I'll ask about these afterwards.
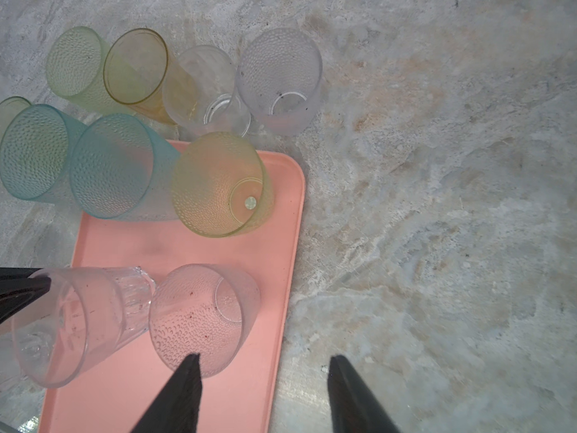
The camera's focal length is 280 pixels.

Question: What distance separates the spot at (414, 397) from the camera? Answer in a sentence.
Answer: The camera is separated from the spot at (414, 397) by 271 mm.

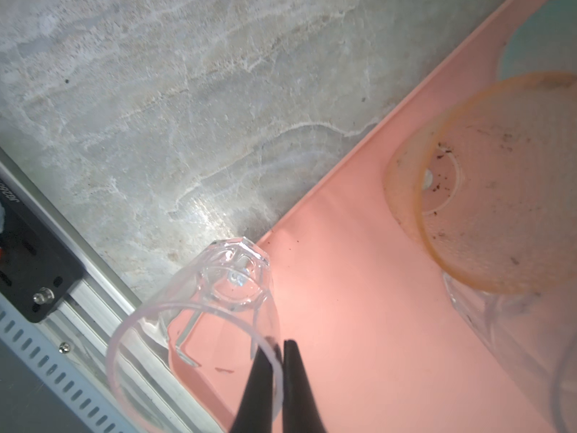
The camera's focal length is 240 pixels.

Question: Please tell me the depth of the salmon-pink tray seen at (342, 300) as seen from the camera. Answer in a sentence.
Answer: In camera coordinates, the salmon-pink tray seen at (342, 300) has a depth of 187 mm.

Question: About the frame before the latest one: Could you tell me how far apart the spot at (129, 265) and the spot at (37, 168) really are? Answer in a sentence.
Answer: Between the spot at (129, 265) and the spot at (37, 168), the distance is 139 mm.

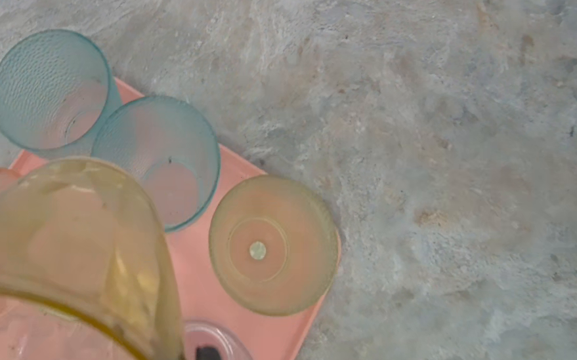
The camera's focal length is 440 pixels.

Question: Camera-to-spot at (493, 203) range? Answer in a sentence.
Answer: The spot at (493, 203) appears at a camera distance of 414 mm.

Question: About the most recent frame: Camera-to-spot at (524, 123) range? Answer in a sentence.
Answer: By my estimate, the spot at (524, 123) is 432 mm from the camera.

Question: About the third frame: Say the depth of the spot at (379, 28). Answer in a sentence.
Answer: The image puts the spot at (379, 28) at a depth of 428 mm.

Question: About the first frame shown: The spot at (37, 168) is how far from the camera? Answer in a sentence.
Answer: By my estimate, the spot at (37, 168) is 222 mm from the camera.

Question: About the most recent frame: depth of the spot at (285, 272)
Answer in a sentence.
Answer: In camera coordinates, the spot at (285, 272) has a depth of 277 mm.

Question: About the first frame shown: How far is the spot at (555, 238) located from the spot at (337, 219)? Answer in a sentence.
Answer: Measured point to point, the spot at (555, 238) and the spot at (337, 219) are 186 mm apart.

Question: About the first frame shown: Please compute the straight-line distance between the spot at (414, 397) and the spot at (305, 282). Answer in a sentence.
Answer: The vector from the spot at (414, 397) to the spot at (305, 282) has a length of 137 mm.

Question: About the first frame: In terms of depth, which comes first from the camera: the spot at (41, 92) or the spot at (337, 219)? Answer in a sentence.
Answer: Comparing how far the spot at (41, 92) and the spot at (337, 219) are from the camera, the nearer is the spot at (337, 219).

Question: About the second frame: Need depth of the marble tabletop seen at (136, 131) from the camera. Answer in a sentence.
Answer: From the lens, the marble tabletop seen at (136, 131) is about 178 mm away.

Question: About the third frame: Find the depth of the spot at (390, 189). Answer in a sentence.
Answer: Measured from the camera, the spot at (390, 189) is 403 mm away.

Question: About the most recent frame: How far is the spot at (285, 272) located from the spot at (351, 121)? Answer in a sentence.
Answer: Between the spot at (285, 272) and the spot at (351, 121), the distance is 174 mm.

